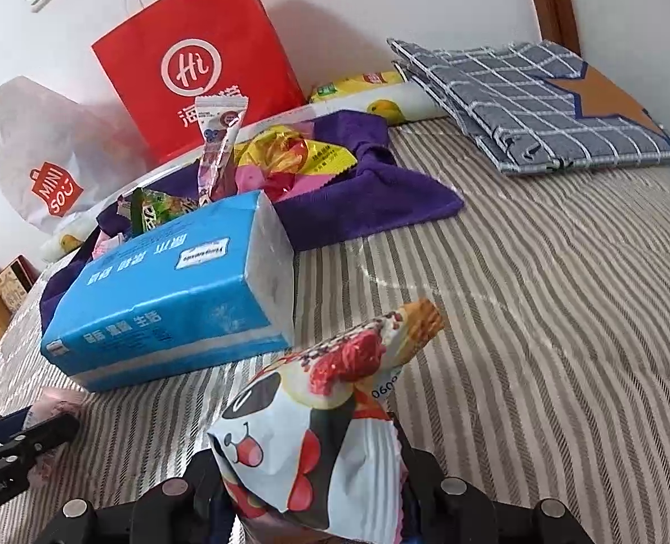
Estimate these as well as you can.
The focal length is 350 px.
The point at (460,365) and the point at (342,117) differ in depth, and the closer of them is the point at (460,365).
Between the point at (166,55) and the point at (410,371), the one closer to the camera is the point at (410,371).
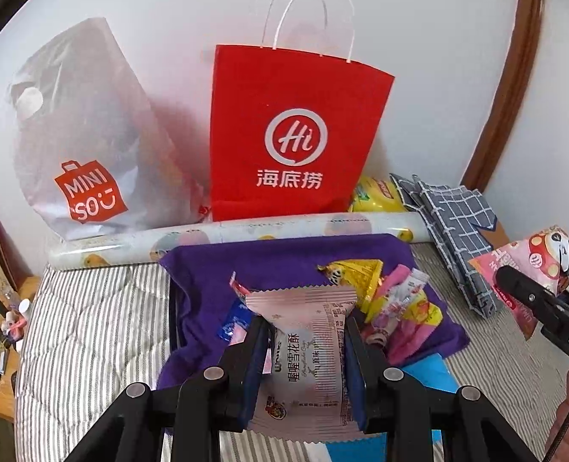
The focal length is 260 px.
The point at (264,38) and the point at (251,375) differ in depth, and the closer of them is the point at (251,375).
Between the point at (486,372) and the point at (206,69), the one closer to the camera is the point at (486,372).
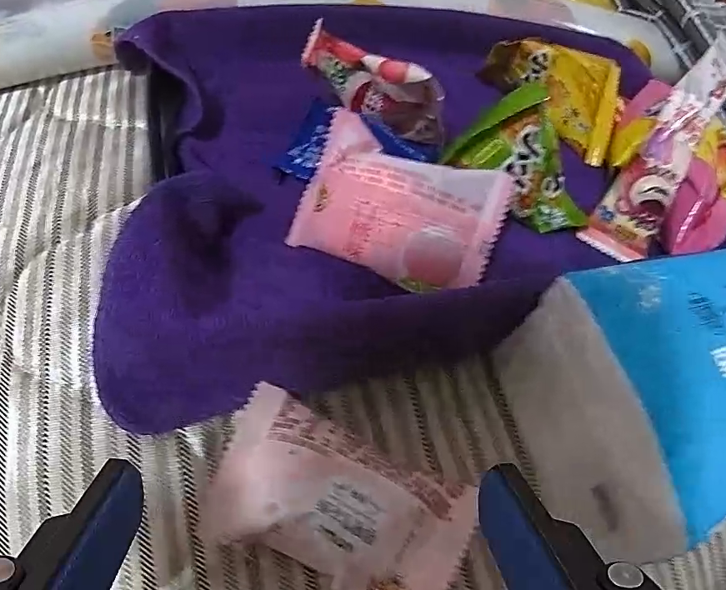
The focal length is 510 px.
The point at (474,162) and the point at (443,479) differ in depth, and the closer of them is the point at (443,479).
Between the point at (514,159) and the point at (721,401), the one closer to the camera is the point at (721,401).
